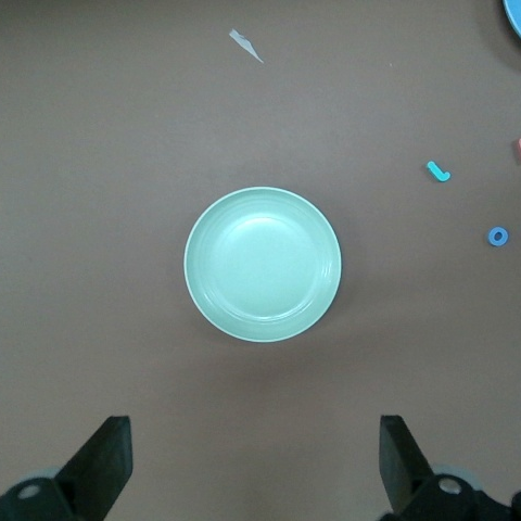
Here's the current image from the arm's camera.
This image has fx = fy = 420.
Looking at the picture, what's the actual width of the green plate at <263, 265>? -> 198 mm
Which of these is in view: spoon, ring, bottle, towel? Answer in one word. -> Ring
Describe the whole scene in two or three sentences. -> A pale mint green plate sits near the middle of a plain grey-brown surface, with two dark gripper fingers reaching in from the bottom corners. To the right are a small turquoise J-shaped piece and a small blue ring, and a scrap of something white lies near the top. Parts of a blue object and a reddish object are cut off at the right edge.
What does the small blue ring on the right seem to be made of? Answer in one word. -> Plastic
